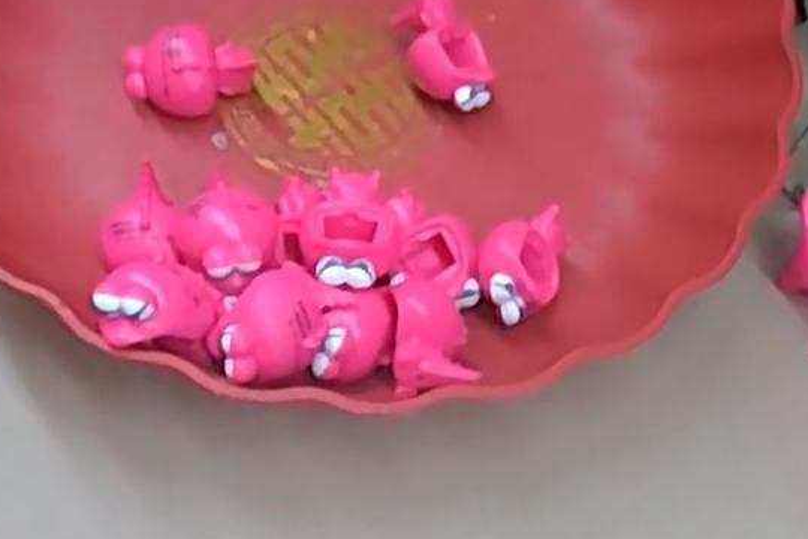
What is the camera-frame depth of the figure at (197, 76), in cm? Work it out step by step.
Edges: (122, 70), (255, 70)
Actual size across the line of sight ~ 3.9 cm
Apparent size = 255 - 122 = 133 px
Focal length ~ 1130 px
Distance = focal length * actual size / apparent size = 1130 * 3.9 / 133 = 33.1 cm
